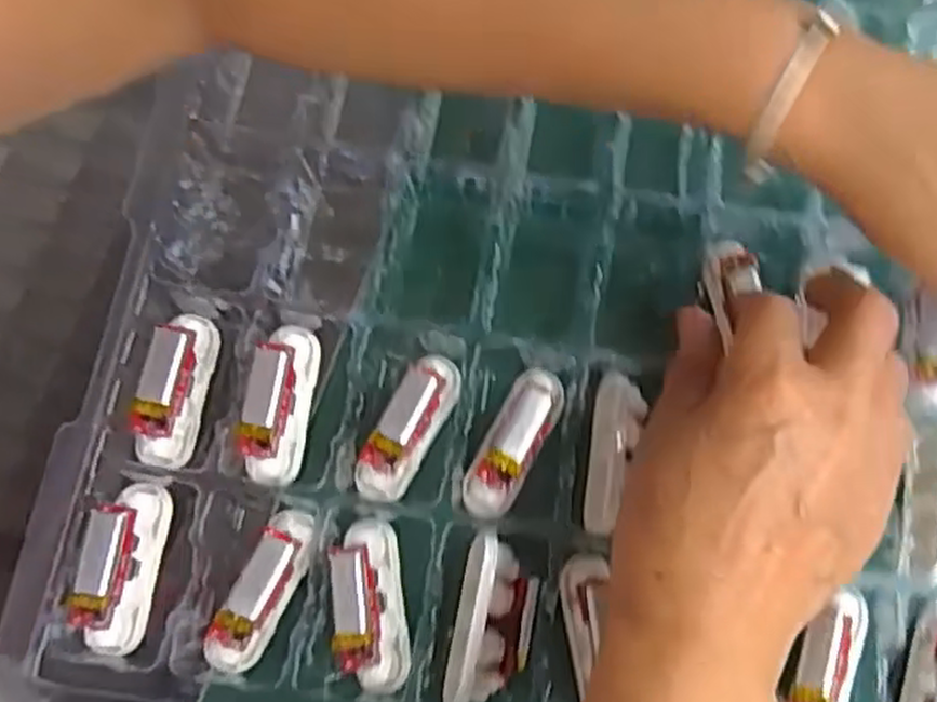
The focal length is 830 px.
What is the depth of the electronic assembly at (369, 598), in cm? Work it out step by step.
Edge pixels: (367, 519), (373, 696)
True span ≈ 6.6 cm
Apparent span = √((373 - 367)² + (696 - 519)²) = 177 px
Depth = focal length × true span / apparent span = 830 × 6.6 / 177 = 30.9 cm
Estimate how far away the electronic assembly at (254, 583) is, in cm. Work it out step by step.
Edge pixels: (308, 513), (216, 675)
True span ≈ 6.9 cm
Apparent span = √((308 - 216)² + (675 - 513)²) = 186 px
Depth = focal length × true span / apparent span = 830 × 6.9 / 186 = 30.8 cm
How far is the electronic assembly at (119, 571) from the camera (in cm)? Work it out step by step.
Edge pixels: (138, 482), (96, 656)
True span ≈ 6.6 cm
Apparent span = √((138 - 96)² + (656 - 482)²) = 179 px
Depth = focal length × true span / apparent span = 830 × 6.6 / 179 = 30.6 cm
